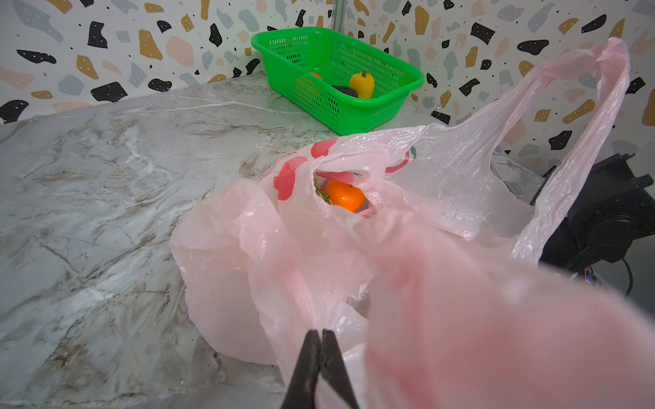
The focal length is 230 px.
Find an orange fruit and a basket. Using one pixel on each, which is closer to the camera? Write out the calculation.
Orange fruit: at (346, 196), depth ≈ 30.3 cm
Basket: at (299, 51), depth ≈ 64.1 cm
Comparison: 30.3 < 64.1
Closer: orange fruit
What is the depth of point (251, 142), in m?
0.448
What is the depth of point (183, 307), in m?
0.254
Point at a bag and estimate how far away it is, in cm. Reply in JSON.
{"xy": [260, 313], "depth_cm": 14.0}
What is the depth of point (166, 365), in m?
0.221
